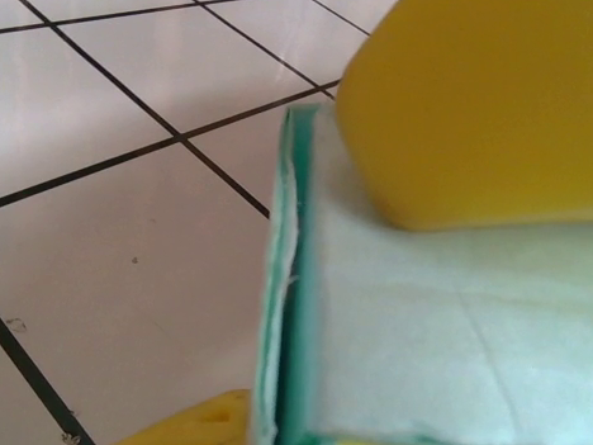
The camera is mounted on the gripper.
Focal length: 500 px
* **the point at (x=383, y=1) distance from lens:** 41.9 centimetres
* **the point at (x=42, y=377) z distance from camera:** 12.1 centimetres
* **depth reading for the point at (x=3, y=415):** 11.2 centimetres
* **the point at (x=371, y=22) depth from viewpoint:** 37.8 centimetres
* **the point at (x=245, y=259) to the point at (x=3, y=415) straight line:** 8.6 centimetres
* **distance camera to the point at (x=1, y=247):** 14.3 centimetres
